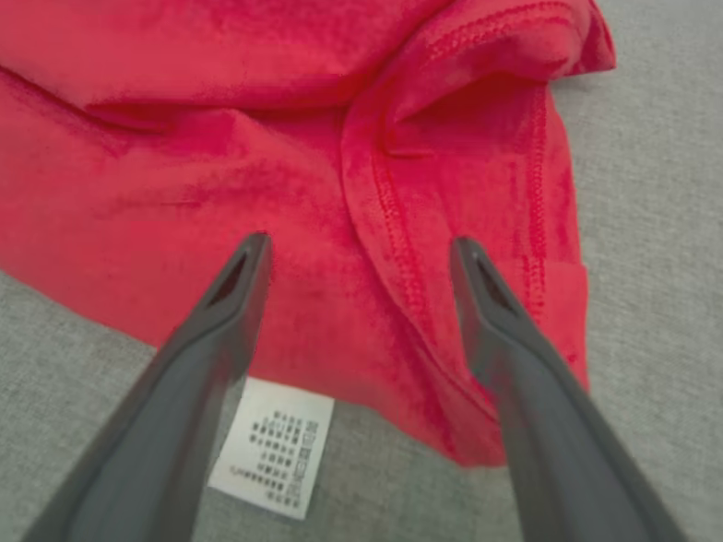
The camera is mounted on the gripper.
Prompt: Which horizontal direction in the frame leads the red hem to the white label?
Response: left

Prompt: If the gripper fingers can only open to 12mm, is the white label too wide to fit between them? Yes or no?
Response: yes

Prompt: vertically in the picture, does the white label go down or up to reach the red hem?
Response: up

